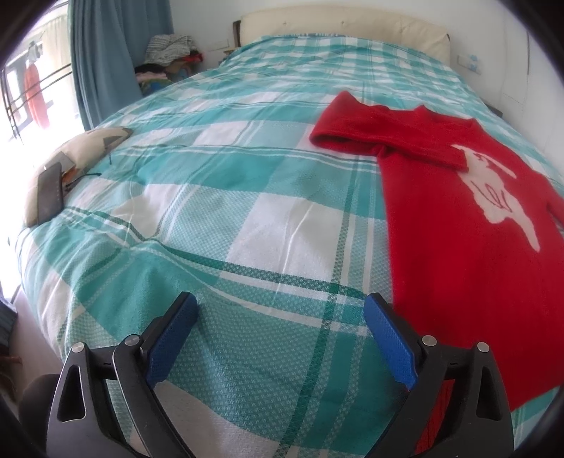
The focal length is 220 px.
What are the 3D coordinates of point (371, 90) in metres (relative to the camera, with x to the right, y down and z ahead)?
(0.239, -0.375, 0.441)

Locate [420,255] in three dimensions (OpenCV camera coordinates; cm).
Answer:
(10.2, 1.5, 13.4)

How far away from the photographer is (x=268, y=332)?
11.4 centimetres

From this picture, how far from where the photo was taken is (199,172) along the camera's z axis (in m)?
0.24

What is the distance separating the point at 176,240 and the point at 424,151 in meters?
0.30

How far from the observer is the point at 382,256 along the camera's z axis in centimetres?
14.6

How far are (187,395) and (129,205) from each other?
0.22 meters

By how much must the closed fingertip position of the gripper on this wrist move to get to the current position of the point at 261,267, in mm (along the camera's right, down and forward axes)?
(-12, -12, 16)

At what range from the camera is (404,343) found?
0.07 metres

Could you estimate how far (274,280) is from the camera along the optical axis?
13.8 cm

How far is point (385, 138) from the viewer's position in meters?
0.23

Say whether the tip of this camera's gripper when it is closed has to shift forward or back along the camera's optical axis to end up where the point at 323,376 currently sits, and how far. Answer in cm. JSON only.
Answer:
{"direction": "back", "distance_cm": 3.8}

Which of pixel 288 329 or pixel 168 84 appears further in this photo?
pixel 168 84

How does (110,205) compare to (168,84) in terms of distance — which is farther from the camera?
(168,84)

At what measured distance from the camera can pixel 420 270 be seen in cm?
12.6

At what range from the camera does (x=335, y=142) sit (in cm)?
25.1

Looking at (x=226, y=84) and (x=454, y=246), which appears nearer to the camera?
(x=454, y=246)

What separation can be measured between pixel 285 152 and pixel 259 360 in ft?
0.72

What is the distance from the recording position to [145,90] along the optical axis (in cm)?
130.0

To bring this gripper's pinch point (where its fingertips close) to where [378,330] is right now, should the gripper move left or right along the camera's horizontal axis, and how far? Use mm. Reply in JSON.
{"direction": "right", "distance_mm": 48}

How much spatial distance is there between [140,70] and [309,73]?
5.374 ft

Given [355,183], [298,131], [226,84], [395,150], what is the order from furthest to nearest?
[226,84] → [298,131] → [395,150] → [355,183]

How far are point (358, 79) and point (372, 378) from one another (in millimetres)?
887

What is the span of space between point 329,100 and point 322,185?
27.1cm

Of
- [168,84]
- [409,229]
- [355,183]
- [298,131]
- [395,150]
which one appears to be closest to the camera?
[409,229]

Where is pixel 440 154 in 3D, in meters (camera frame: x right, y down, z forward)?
(0.209, -0.103, 0.212)

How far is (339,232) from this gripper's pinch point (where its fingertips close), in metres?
0.07
